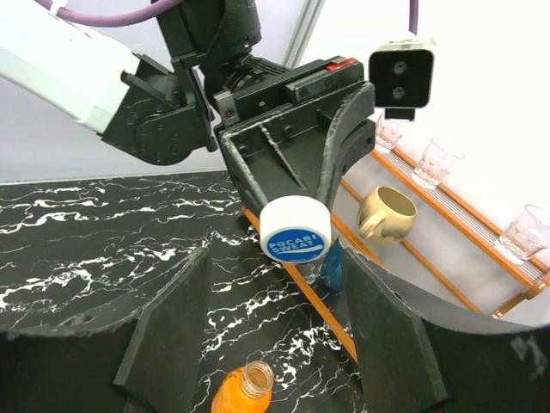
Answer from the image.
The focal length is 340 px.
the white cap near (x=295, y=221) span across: 0.029 meters
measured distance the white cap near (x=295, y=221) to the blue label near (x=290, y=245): 0.014 meters
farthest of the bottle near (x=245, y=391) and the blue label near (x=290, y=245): The bottle
